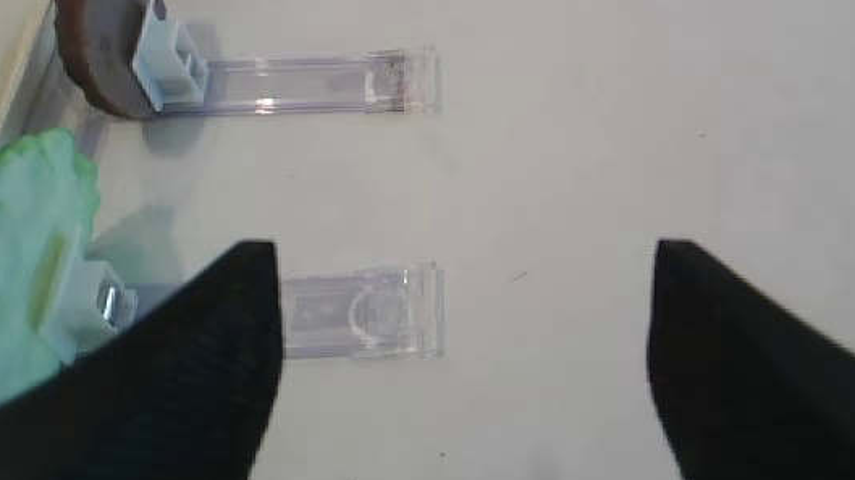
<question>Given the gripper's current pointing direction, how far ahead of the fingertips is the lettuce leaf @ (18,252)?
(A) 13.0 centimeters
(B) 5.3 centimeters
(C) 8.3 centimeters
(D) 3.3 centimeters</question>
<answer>A</answer>
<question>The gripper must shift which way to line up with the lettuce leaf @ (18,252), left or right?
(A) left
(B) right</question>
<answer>A</answer>
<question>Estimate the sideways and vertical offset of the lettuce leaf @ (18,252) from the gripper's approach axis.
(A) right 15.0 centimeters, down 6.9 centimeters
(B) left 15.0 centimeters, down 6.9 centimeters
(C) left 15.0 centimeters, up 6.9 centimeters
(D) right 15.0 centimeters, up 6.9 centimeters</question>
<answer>B</answer>
